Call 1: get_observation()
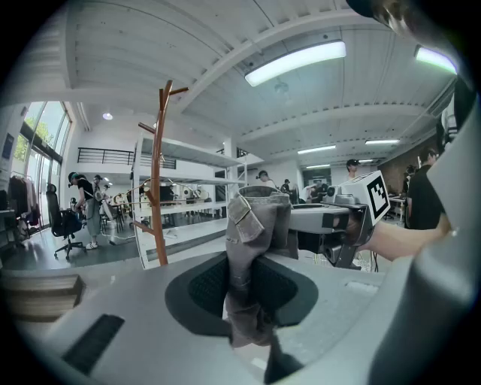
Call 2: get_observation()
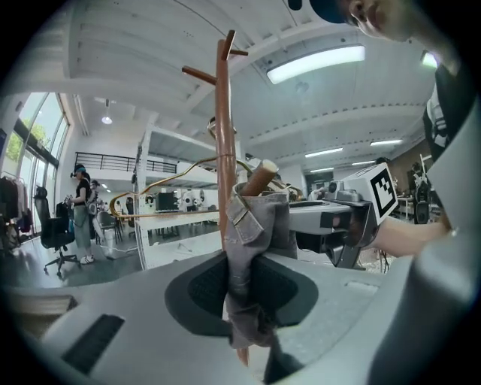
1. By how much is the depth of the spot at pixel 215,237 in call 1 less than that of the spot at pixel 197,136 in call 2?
60 centimetres
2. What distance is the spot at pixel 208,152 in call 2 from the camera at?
~146 centimetres
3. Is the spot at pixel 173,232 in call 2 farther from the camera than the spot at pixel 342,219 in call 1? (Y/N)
Y
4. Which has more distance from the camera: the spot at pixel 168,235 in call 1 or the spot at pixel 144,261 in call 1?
the spot at pixel 168,235 in call 1
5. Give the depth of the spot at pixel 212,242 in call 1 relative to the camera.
~169 centimetres
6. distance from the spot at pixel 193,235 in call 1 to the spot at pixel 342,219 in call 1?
~163 centimetres
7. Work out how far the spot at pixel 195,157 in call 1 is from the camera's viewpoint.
~174 centimetres
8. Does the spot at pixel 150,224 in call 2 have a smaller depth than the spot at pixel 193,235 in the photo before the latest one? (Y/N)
Y
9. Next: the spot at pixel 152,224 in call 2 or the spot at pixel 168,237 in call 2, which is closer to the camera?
the spot at pixel 152,224 in call 2
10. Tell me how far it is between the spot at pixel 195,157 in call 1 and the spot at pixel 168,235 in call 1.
~124 centimetres
